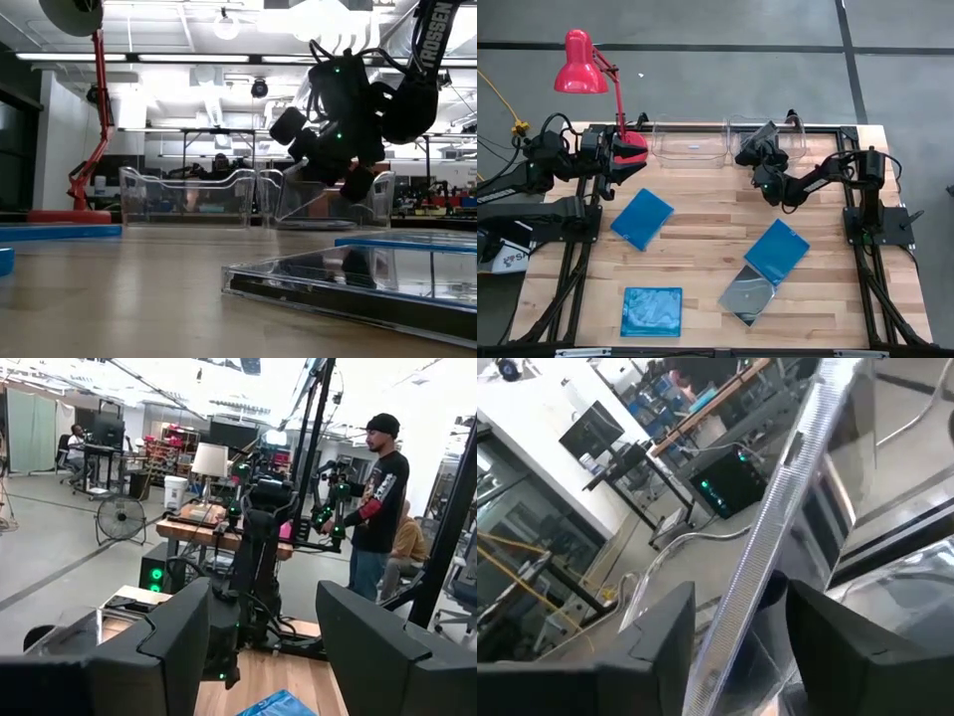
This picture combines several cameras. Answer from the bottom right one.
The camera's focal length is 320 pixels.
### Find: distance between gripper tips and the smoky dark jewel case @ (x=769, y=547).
0.023 metres.

